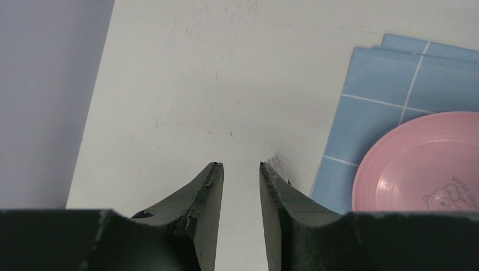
The sideways correction needed to align the end effector with the pink plate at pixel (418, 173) is 204 mm right.
The pink plate is at a depth of 281 mm.
